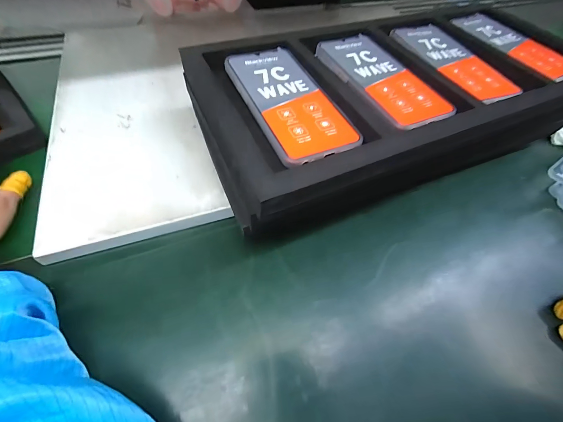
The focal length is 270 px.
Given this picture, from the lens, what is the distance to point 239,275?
0.875 ft

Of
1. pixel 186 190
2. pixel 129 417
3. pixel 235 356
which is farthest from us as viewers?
pixel 186 190

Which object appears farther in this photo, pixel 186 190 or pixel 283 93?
pixel 186 190

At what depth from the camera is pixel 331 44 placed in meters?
0.32

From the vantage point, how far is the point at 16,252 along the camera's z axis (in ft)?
0.86

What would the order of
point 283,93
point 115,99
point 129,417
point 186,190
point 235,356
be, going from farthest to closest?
1. point 115,99
2. point 186,190
3. point 283,93
4. point 235,356
5. point 129,417

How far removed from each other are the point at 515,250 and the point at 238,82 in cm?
36.6

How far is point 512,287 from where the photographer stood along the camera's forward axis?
0.29m

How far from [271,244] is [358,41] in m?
0.27

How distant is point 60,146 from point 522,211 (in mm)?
587

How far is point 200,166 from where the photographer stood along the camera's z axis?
0.32 meters

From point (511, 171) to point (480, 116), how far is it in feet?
0.66

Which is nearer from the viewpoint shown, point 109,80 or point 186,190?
point 186,190

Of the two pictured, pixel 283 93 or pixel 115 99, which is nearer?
pixel 283 93

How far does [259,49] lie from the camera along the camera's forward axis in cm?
30.1

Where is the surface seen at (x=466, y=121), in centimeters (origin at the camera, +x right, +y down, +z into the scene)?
(17.1, -8.3, 24.5)

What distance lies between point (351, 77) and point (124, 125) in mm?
291

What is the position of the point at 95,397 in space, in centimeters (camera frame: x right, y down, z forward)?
(-11.6, 11.7, 16.6)

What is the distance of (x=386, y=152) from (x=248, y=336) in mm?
200

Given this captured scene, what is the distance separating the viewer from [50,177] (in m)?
0.29

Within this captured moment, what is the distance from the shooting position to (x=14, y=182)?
0.970 ft

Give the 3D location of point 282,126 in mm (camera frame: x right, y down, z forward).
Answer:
(0, -75, 235)

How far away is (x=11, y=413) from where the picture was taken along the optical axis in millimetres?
141
